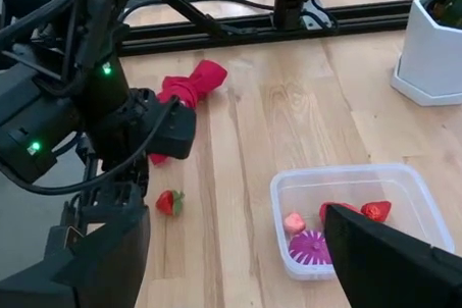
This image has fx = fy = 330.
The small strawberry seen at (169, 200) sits 34.6 cm from the gripper's fingertips.
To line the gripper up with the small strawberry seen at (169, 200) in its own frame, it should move 5.8 cm to the left and 15.1 cm down.
